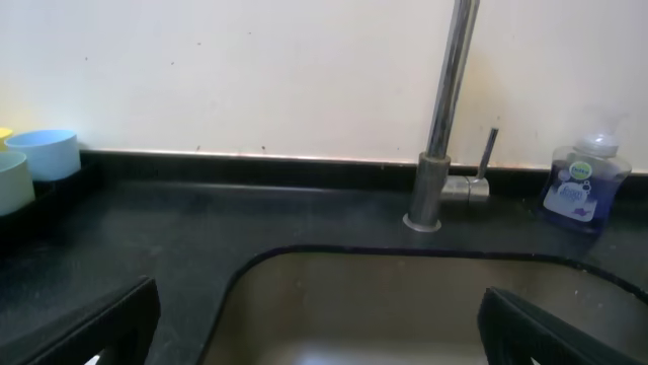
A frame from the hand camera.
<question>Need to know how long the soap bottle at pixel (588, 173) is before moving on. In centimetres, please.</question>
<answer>About 13.1 centimeters</answer>
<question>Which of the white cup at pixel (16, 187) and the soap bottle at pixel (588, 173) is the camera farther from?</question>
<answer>The soap bottle</answer>
